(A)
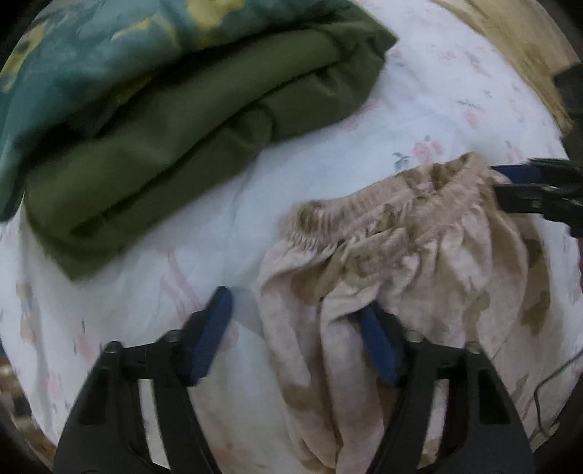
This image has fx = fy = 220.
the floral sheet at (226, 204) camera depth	10.9 cm
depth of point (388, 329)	7.7 cm
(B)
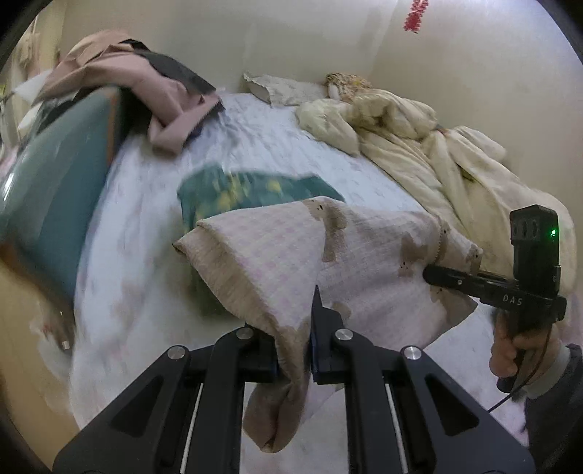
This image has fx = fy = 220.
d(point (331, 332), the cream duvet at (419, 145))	95.9 cm
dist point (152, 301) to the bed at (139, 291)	2.7 cm
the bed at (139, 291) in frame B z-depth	27.2 cm
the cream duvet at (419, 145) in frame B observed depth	77.5 cm
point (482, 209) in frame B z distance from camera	50.3 cm
